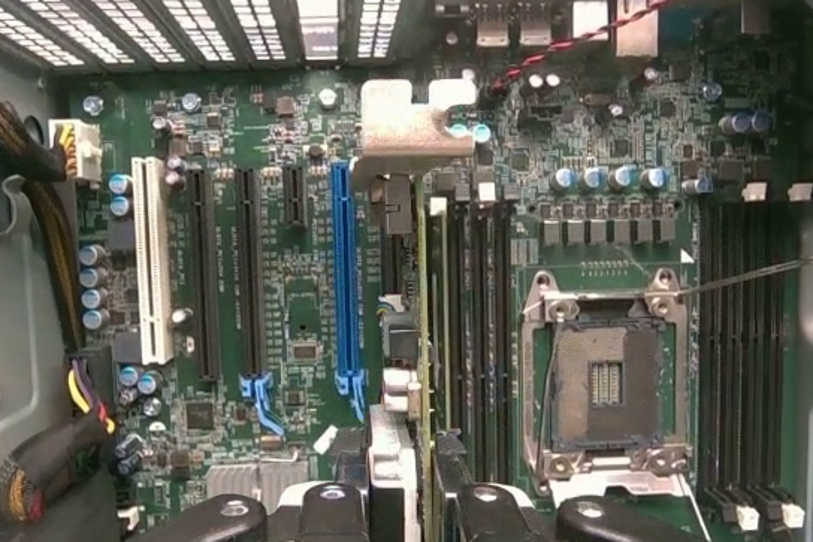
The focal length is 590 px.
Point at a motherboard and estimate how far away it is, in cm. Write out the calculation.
Location: (495, 294)
Opposite edges: (81, 274), (792, 296)
Span in pixels = √((792 - 81)² + (296 - 274)²) = 711 px
Physical span ≈ 31.6 cm
Depth = focal length · physical span / span in pixels = 590 · 31.6 / 711 = 26.2 cm
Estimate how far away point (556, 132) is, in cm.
25.8
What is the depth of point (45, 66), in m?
0.234
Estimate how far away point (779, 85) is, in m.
0.261
